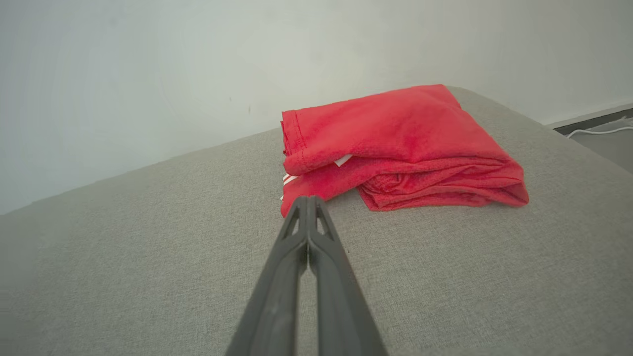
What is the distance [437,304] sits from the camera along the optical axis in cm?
17.2

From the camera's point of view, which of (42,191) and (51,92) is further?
(42,191)

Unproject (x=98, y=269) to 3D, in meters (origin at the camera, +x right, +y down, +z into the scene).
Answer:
(-0.234, 0.099, 0.252)

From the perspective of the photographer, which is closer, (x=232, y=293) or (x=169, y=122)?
(x=232, y=293)

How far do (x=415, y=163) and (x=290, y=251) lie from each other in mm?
181

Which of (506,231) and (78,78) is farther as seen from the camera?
(78,78)

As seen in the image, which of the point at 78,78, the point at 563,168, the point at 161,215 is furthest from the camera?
the point at 78,78

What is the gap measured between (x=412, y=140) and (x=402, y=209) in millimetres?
67

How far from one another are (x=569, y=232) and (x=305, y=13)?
0.525m

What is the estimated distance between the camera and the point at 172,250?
0.250 m

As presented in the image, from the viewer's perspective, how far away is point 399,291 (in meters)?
0.183

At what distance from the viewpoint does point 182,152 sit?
61.3cm

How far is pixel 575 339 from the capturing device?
0.464ft

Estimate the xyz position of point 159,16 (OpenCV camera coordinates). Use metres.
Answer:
(-0.296, -0.307, 0.446)

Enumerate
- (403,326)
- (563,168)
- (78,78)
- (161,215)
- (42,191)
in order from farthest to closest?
1. (42,191)
2. (78,78)
3. (161,215)
4. (563,168)
5. (403,326)

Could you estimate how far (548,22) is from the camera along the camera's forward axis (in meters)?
0.546

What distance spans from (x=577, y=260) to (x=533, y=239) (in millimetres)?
30

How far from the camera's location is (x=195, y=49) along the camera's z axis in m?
0.488

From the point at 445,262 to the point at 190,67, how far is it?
22.43 inches

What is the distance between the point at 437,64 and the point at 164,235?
64.4cm

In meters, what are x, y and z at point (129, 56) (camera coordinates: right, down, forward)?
(-0.377, -0.246, 0.478)

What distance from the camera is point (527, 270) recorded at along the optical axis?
176 mm

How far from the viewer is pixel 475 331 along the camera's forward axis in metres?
0.157
